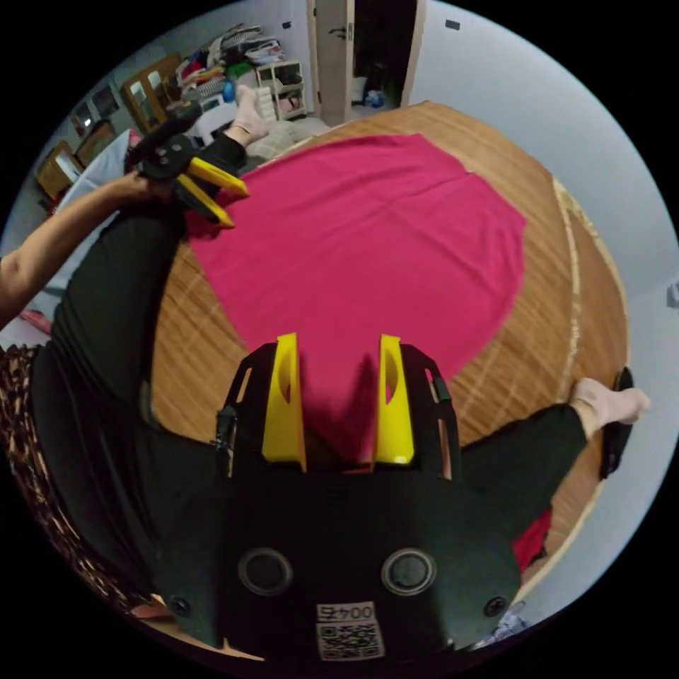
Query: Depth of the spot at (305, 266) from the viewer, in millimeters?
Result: Looks like 325 millimeters.
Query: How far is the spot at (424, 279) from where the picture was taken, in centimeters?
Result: Approximately 32.1 centimeters.
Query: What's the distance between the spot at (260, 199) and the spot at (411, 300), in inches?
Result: Best guess: 15.5 inches.
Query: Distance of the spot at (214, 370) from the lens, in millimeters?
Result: The depth is 312 millimeters.
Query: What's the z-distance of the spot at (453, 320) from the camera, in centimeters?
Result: The depth is 30.8 centimeters.
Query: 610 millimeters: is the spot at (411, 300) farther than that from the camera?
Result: no
